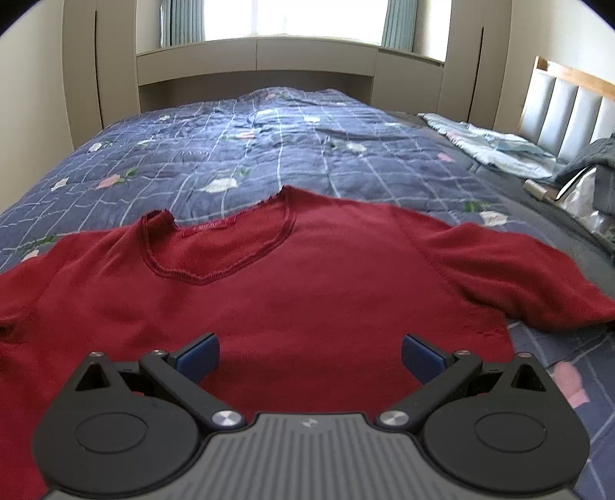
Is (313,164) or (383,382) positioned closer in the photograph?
(383,382)

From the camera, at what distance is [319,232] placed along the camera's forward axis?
244 millimetres

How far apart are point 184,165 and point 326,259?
1.169ft

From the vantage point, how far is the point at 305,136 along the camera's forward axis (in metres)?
0.521

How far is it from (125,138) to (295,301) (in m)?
0.760

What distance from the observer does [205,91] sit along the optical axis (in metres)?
1.457

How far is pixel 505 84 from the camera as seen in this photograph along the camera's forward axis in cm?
138.0

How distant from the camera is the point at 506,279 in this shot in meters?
0.205

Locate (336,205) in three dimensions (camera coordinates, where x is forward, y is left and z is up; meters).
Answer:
(0.288, -0.025, 0.063)

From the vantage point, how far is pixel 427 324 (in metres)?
0.181

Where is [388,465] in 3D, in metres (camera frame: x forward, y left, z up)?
(0.045, -0.015, -0.039)

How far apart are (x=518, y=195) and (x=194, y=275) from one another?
669mm

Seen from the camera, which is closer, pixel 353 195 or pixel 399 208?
pixel 399 208

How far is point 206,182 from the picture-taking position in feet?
1.226

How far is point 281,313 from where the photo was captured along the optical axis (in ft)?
0.606

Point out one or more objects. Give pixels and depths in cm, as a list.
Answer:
- pale blue cloth (496,146): 78.6 cm
- blue checked quilt (269,154): 44.8 cm

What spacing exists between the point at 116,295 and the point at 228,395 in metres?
0.129

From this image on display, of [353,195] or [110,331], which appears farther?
[353,195]
